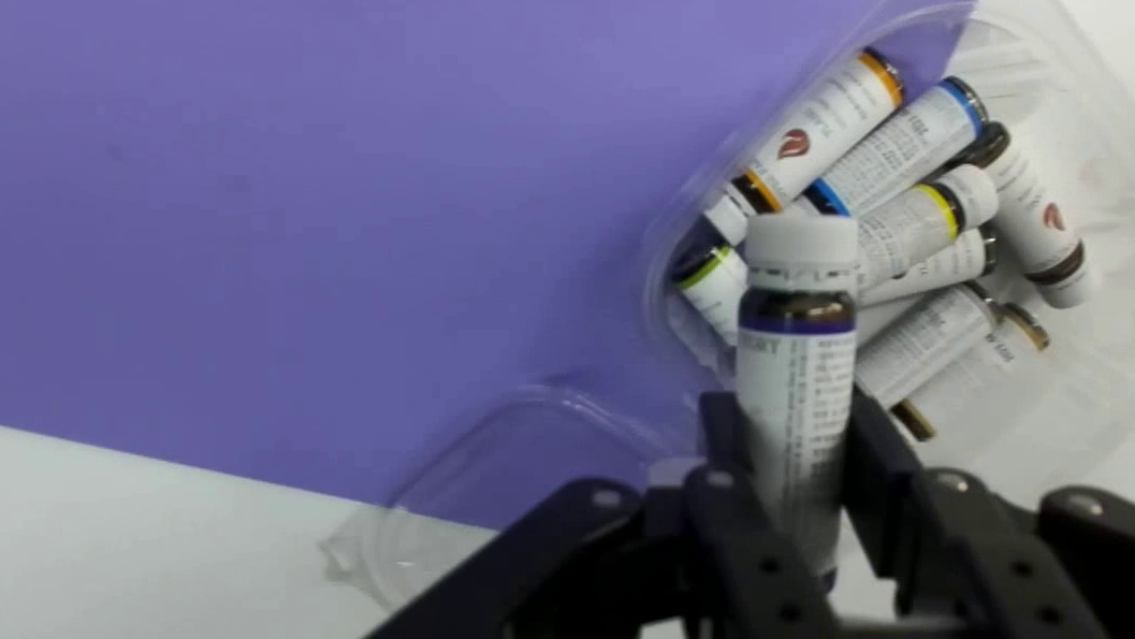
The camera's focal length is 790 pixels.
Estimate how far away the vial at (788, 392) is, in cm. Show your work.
Real size ~ 2.3 cm
Edge pixels: (735, 389), (851, 396)
Size in pixels = sqrt((851 - 735)**2 + (396 - 389)**2) = 116 px
Depth = focal length * real size / size in pixels = 790 * 2.3 / 116 = 15.7 cm
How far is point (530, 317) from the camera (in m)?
0.300
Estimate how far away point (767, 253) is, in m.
0.154
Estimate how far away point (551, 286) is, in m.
0.296
